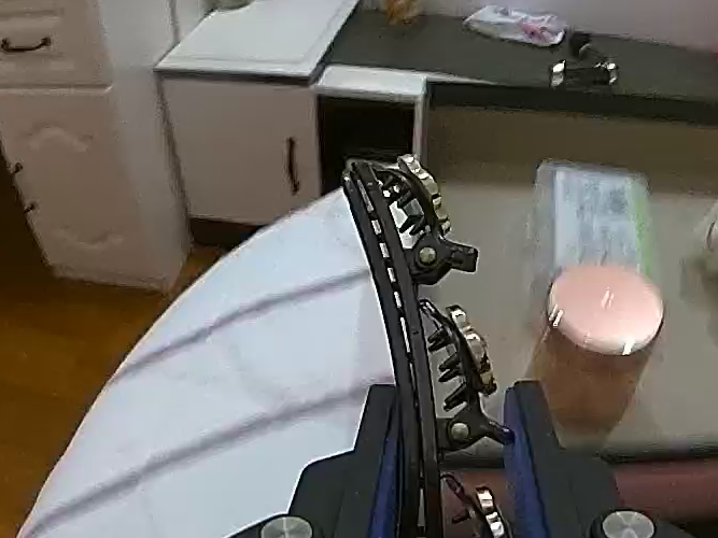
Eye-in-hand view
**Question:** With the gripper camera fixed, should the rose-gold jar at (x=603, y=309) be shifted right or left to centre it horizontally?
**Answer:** left

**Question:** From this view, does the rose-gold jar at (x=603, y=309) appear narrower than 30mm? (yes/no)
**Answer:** no

